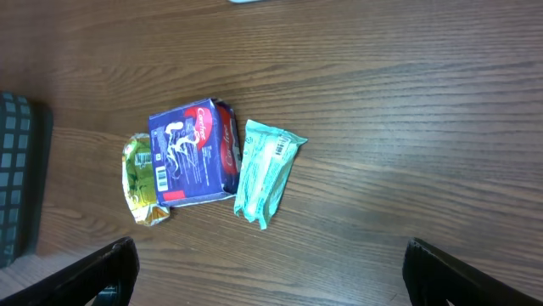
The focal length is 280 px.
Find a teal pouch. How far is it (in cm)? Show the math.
Position in the image: (272, 144)
Edges: (242, 211), (278, 128)
Size in pixels = sqrt((278 - 242)^2 + (211 - 128)^2) = 90 px
Actual size: about 11.6 cm
Distance = focal length * actual size / size in pixels = 280 * 11.6 / 90 = 36.1 cm
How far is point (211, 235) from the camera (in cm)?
40.9
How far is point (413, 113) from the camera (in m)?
0.307
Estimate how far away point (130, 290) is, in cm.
9.1
